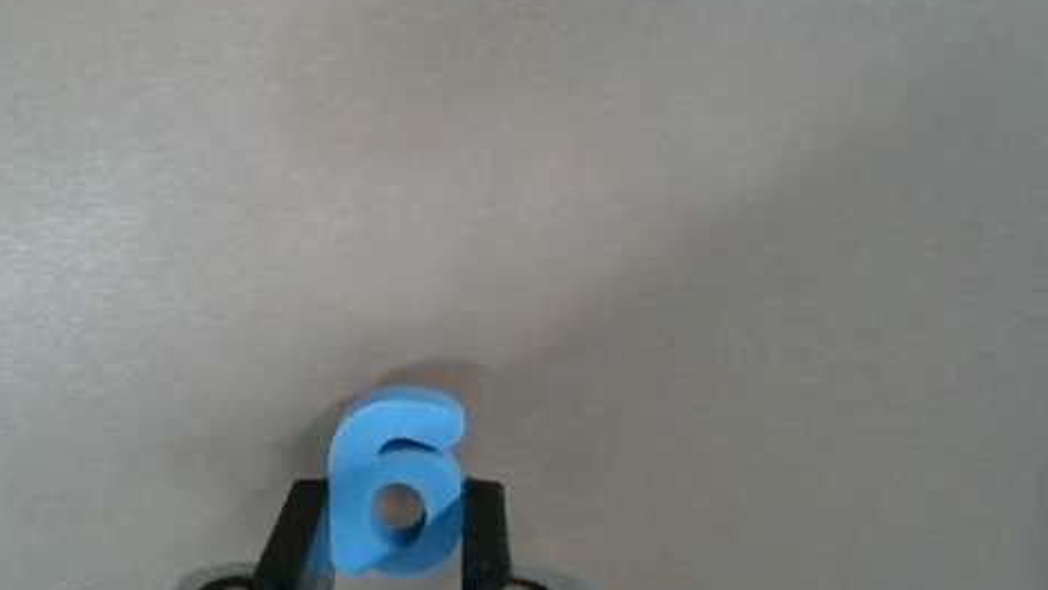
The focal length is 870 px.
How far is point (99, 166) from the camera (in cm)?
16.1
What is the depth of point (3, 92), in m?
0.159
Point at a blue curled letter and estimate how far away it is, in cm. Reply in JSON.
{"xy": [394, 434], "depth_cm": 14.9}
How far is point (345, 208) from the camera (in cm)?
16.3
